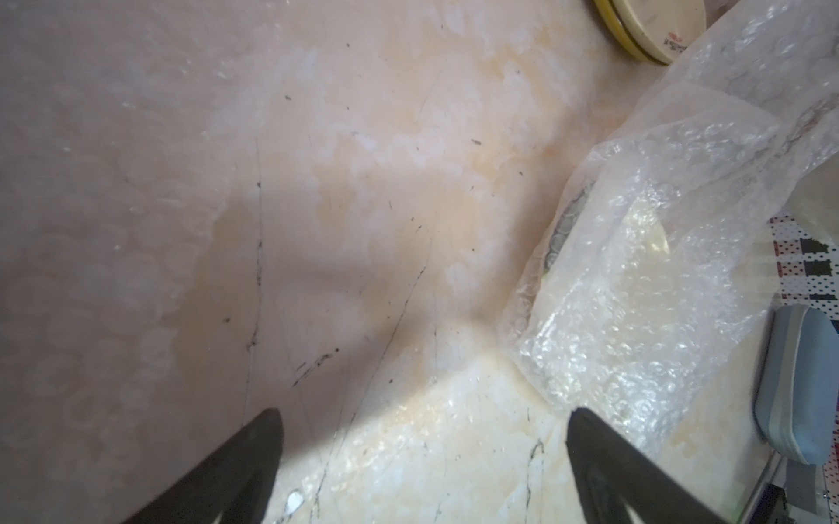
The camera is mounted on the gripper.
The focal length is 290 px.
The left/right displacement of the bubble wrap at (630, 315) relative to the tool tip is 0.117 m right.
